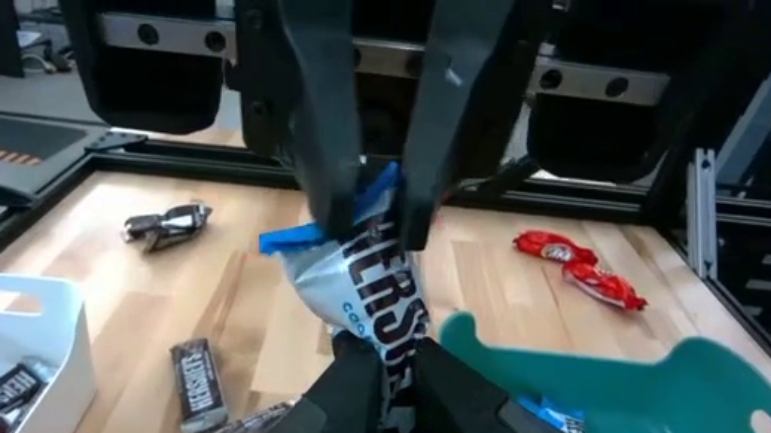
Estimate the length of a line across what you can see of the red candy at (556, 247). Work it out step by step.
Real size ≈ 8.3 cm
Edge pixels: (517, 238), (595, 257)
Apparent size = √((595 - 517)² + (257 - 238)²) = 80 px
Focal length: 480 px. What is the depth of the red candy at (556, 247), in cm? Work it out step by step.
Distance from the camera = focal length × real size / apparent size = 480 × 8.3 / 80 = 49.8 cm
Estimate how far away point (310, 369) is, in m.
0.372
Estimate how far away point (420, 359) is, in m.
0.093
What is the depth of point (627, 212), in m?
0.614
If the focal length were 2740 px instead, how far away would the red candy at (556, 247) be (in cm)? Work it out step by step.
Distance from the camera = focal length × real size / apparent size = 2740 × 8.3 / 80 = 284.3 cm
